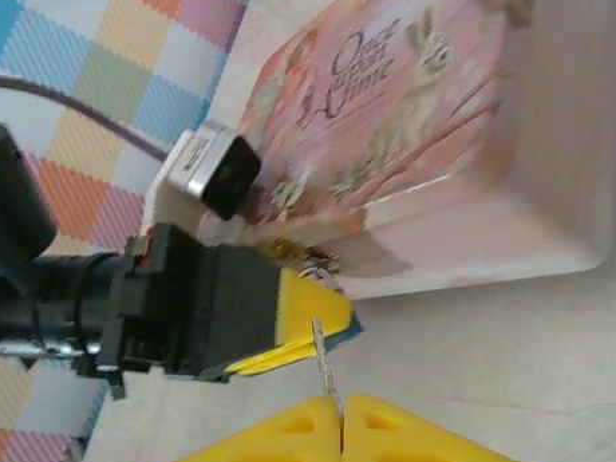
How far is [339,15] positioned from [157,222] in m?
0.171

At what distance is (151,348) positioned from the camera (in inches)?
9.46

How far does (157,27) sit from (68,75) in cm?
14.8

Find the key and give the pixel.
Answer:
[327,367]

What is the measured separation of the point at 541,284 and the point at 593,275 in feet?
0.086

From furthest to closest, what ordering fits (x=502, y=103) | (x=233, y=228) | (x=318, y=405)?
(x=233, y=228)
(x=502, y=103)
(x=318, y=405)

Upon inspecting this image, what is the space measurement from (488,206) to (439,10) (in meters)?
0.095

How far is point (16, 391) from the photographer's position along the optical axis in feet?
2.313

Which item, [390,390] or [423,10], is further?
[390,390]

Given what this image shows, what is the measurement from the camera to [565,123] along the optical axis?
0.635 feet

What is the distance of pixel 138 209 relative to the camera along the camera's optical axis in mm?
776

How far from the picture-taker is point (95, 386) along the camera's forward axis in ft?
2.490

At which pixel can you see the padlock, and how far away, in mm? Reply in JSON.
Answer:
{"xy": [351, 330], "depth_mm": 251}

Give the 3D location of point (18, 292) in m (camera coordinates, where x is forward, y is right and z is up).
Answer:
(0.267, -0.144, -0.031)

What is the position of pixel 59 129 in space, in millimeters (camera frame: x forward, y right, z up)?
(714, -331, 136)

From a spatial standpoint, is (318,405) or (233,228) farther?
(233,228)

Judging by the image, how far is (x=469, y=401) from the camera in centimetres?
26.8

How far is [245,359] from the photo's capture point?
236 millimetres

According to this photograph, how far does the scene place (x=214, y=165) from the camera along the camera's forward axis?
10.48 inches

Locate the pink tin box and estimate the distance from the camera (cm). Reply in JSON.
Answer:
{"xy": [473, 106], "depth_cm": 17.5}
